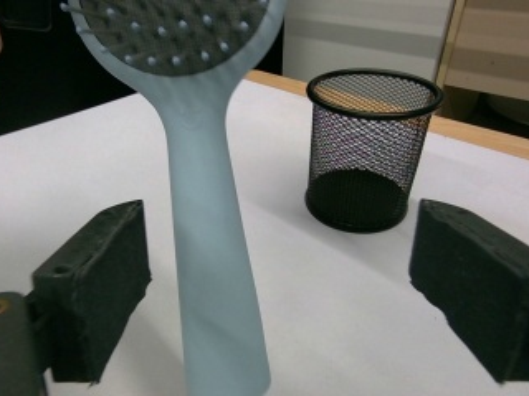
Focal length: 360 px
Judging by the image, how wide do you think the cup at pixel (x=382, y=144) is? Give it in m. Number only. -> 0.074
